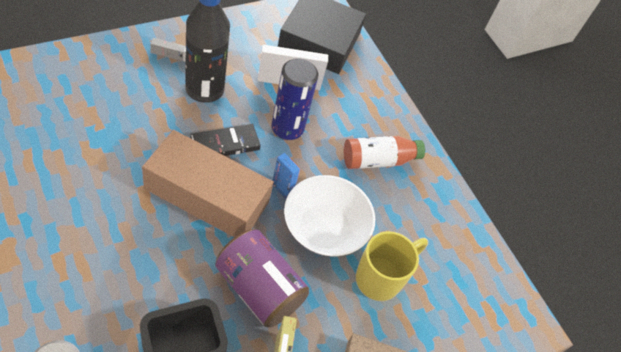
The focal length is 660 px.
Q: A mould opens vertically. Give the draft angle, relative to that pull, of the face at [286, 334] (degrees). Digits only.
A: 90
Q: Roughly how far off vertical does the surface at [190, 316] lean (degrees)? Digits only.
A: 0
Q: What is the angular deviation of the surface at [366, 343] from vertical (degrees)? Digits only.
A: 90
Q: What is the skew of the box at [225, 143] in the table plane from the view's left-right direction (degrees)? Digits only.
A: 18
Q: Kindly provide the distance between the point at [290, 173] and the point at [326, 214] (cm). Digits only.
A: 9.1
